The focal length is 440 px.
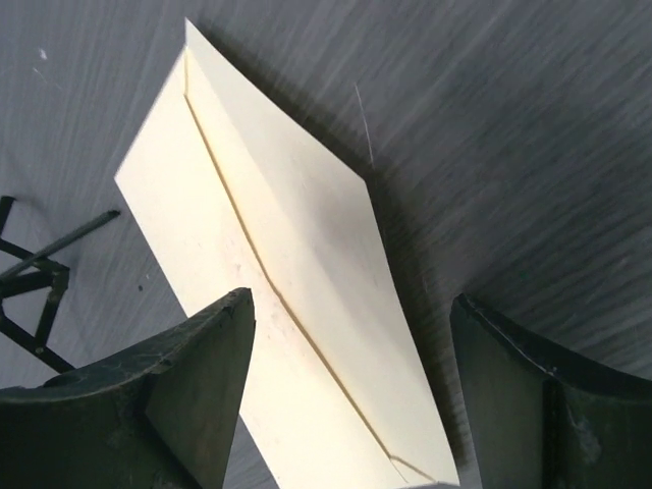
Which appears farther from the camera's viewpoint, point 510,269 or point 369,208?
point 369,208

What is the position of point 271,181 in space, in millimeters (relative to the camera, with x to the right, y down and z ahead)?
(-23, -27, 192)

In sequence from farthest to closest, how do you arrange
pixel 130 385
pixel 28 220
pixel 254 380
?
pixel 28 220, pixel 254 380, pixel 130 385

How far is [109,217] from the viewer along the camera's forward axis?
288 mm

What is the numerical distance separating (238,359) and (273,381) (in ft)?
0.33

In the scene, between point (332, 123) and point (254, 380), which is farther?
point (254, 380)

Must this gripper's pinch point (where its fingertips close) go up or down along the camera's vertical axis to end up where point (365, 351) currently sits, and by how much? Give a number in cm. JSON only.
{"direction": "down", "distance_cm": 2.5}

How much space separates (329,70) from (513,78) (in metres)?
0.07

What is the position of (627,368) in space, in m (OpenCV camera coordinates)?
(0.086, 0.035, 0.118)

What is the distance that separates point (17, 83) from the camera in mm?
339

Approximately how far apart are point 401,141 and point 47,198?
1.043ft

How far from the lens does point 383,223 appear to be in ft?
0.52

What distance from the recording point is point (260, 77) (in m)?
0.18

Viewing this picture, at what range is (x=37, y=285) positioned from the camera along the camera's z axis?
0.34 meters

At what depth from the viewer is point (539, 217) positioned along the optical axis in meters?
0.12

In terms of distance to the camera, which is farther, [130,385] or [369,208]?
[369,208]

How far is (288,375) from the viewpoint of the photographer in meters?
0.22

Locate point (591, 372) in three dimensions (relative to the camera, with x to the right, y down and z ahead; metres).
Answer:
(0.048, 0.023, 0.076)

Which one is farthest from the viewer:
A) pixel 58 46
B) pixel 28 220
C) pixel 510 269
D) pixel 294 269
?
pixel 28 220

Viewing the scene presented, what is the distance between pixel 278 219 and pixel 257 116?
0.04 meters

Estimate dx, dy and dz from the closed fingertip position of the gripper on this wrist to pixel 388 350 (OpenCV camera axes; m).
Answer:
(0.016, 0.022, 0.024)

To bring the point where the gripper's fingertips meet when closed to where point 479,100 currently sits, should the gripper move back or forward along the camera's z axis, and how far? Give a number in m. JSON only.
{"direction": "back", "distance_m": 0.021}

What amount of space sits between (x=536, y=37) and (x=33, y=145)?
36.4cm

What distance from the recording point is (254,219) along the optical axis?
206mm

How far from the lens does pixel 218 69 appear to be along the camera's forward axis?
0.20 meters

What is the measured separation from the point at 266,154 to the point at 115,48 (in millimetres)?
124

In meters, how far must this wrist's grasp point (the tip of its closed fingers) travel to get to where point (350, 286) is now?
0.03
